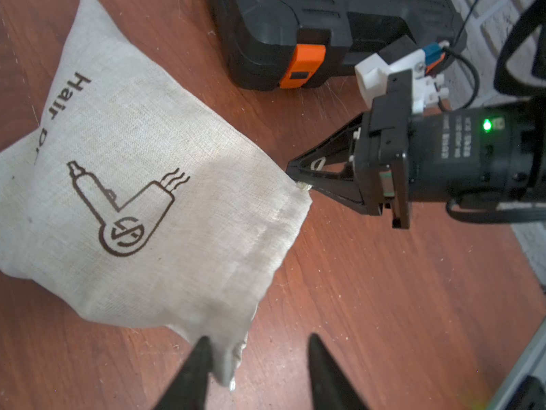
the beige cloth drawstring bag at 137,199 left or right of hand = Left
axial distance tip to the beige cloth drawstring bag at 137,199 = 99 millimetres
